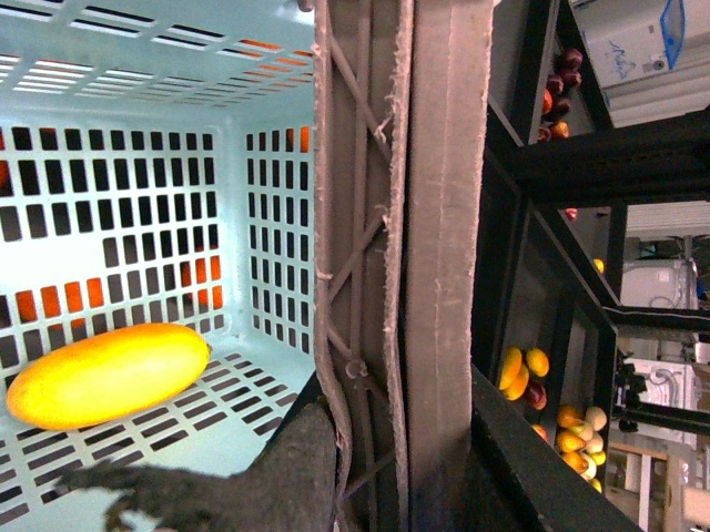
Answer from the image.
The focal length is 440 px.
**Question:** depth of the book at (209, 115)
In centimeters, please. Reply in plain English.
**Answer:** I can't spot any book.

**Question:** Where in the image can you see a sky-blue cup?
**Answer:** I can't answer that: there isn't a sky-blue cup in the photo.

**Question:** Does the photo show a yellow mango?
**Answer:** yep

